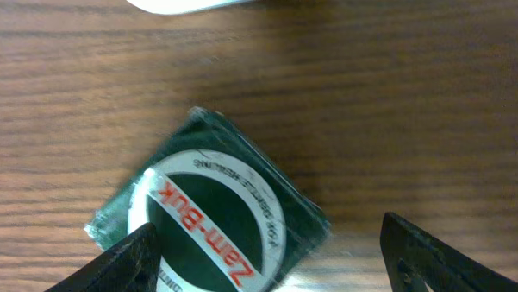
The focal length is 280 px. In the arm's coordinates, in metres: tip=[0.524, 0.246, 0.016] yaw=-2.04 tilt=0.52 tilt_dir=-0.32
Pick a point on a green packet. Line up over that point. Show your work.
Green packet: at (240, 225)
Spot straight below the gripper: (263, 245)
Error right in the image ≈ -0.007 m
Error up in the image ≈ 0.007 m
Image right, in the arm's axes = (cos(yaw), sin(yaw)) = (cos(-2.04), sin(-2.04)) = (-0.452, -0.892)
Image up, in the arm's axes = (-sin(yaw), cos(yaw)) = (0.892, -0.452)
Move = error right × image right + error up × image up = -0.007 × (-0.452, -0.892) + 0.007 × (0.892, -0.452) = (0.009, 0.003) m
Target = tip + move = (0.524, 0.246) + (0.009, 0.003) = (0.533, 0.249) m
Length of the move = √(0.009² + 0.003²) = 0.009 m
Lined up to begin with (within 0.02 m)? 0.009 < 0.02, so yes
